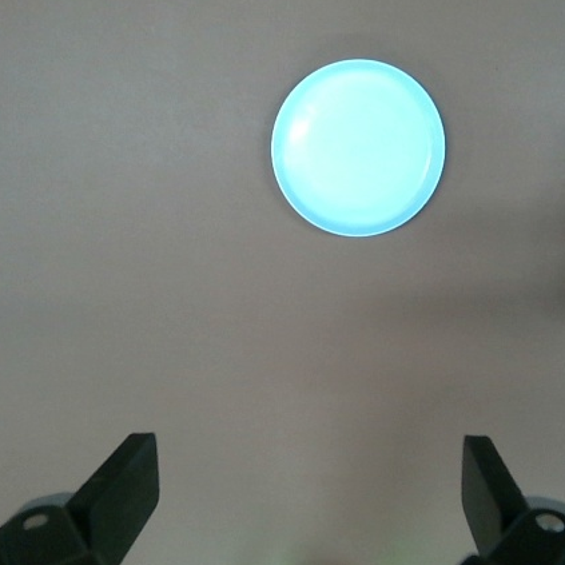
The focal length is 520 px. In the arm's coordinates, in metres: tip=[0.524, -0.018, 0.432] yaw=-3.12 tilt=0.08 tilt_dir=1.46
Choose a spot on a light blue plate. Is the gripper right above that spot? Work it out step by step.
Light blue plate: pixel (357, 132)
Spot straight below the gripper: (337, 258)
Offset right in the image ≈ 0.024 m
Offset up in the image ≈ 0.139 m
Image right, in the arm's axes = (cos(yaw), sin(yaw)) = (cos(-3.12), sin(-3.12)) = (-1.000, -0.022)
Image up, in the arm's axes = (-sin(yaw), cos(yaw)) = (0.022, -1.000)
Move = offset right * image right + offset up * image up = 0.024 * (-1.000, -0.022) + 0.139 * (0.022, -1.000) = (-0.021, -0.140) m
New position = tip + move = (0.524, -0.018) + (-0.021, -0.140) = (0.503, -0.158) m
Length of the move = sqrt((-0.021)^2 + (-0.140)^2) = 0.142 m
Lined up (within 0.02 m)? 0.142 >= 0.02, so no
